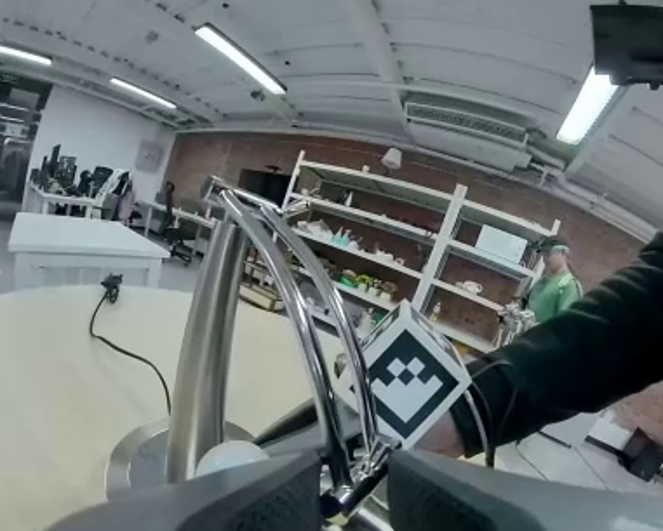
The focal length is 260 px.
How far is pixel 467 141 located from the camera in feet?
8.673

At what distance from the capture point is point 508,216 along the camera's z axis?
2254mm

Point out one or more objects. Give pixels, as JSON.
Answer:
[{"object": "arched rods", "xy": [296, 296]}]

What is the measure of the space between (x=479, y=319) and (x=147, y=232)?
6111 millimetres

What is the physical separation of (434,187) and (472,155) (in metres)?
0.605

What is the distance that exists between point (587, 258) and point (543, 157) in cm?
128.7

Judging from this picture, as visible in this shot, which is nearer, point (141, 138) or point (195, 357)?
point (195, 357)

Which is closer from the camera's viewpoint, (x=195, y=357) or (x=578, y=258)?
(x=195, y=357)

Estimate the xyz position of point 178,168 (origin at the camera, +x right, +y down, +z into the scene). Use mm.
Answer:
(-3399, -2288, 5558)

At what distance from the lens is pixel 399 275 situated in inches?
126.33

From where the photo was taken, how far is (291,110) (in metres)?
4.159

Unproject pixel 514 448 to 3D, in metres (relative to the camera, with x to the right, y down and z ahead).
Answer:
(1.592, 1.516, 1.582)

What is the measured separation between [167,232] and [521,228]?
475.2 centimetres

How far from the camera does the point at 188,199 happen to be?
5269 mm

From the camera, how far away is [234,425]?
24.0cm

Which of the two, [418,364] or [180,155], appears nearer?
[418,364]

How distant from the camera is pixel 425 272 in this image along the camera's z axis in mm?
2567

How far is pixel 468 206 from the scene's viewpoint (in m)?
2.463
